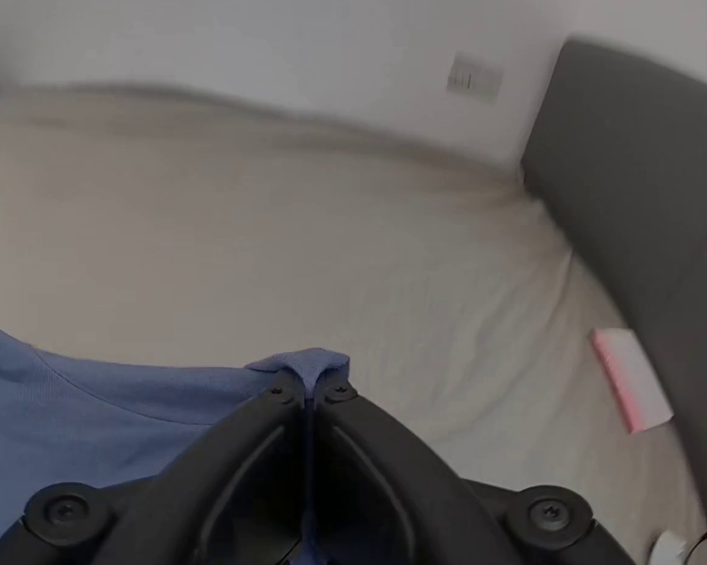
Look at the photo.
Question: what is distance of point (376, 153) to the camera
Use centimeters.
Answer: 90.8 cm

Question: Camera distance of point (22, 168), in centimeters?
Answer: 48.8 cm

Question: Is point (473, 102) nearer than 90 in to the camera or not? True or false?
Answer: true

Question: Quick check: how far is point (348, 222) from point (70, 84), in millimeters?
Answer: 1216 mm

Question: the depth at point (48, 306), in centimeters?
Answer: 33.5 cm

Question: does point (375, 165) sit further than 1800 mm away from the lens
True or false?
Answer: false

